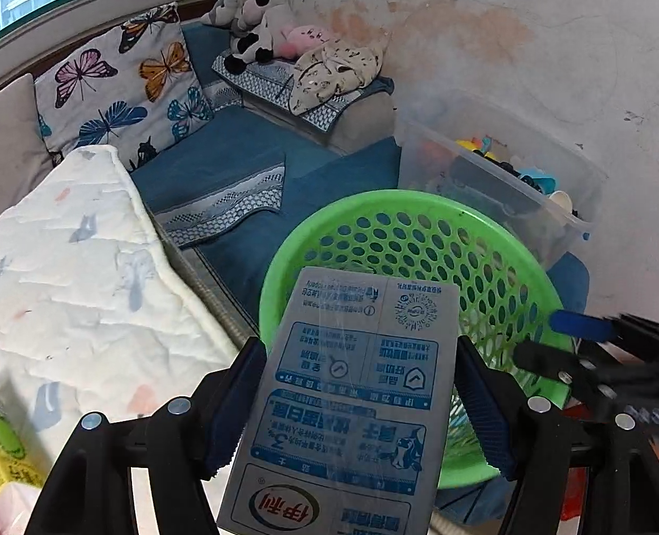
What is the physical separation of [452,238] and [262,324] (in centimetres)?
22.6

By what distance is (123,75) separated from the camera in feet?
2.33

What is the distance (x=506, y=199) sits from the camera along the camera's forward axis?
0.50 meters

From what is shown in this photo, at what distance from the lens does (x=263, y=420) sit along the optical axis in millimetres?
92

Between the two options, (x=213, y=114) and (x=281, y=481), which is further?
(x=213, y=114)

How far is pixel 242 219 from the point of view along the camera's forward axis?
699 millimetres

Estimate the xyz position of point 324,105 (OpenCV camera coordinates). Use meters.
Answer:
(-0.019, -0.433, 0.796)

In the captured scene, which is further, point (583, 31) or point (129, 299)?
point (583, 31)

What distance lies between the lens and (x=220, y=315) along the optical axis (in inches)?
9.49

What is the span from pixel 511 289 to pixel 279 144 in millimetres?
812

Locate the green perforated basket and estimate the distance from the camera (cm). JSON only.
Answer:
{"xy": [410, 211], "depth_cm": 32.3}

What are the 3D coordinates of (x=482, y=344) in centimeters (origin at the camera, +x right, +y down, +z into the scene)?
(18.0, 9.3, 34.7)

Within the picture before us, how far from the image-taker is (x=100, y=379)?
0.19m

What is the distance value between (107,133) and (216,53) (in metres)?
0.53

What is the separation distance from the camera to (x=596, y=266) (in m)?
0.67

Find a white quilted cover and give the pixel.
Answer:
(56, 279)

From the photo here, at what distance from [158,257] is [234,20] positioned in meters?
1.13

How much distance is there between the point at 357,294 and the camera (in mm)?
118

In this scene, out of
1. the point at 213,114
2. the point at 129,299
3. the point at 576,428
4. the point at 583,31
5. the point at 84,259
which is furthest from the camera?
the point at 213,114

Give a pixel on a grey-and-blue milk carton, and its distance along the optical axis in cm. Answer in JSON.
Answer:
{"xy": [344, 421], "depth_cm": 8.9}
